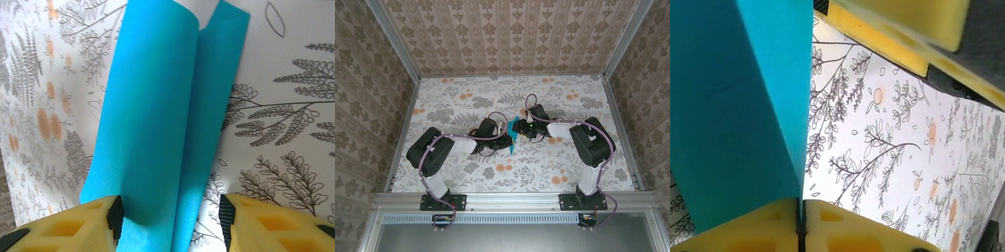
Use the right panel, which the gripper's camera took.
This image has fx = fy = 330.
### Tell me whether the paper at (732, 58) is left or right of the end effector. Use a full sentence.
Relative to my fingers, the paper at (732, 58) is on my left.

